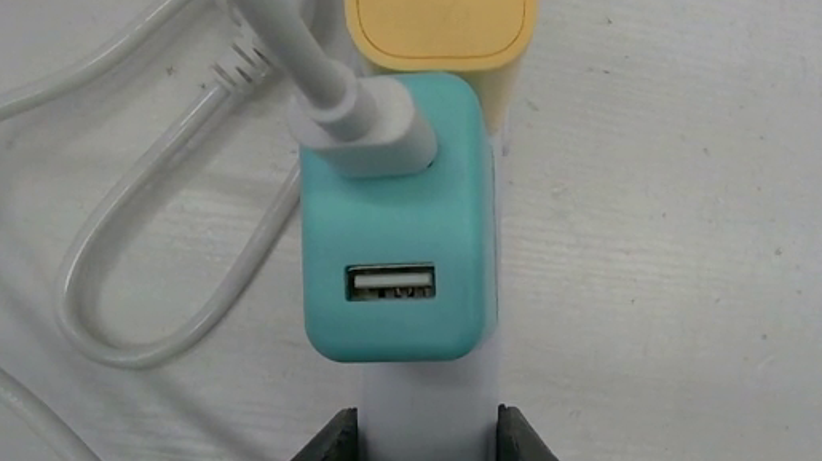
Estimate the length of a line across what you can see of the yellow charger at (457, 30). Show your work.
Actual size: about 3.4 cm
Endpoints: (350, 30), (533, 30)
Apparent size = 533 - 350 = 183 px
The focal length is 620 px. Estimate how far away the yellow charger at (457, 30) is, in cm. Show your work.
Distance = focal length * actual size / apparent size = 620 * 3.4 / 183 = 11.5 cm
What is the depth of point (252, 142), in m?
0.205
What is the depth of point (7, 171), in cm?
19.8
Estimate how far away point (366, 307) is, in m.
0.104
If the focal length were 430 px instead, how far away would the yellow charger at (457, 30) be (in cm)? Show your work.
Distance = focal length * actual size / apparent size = 430 * 3.4 / 183 = 8.0 cm
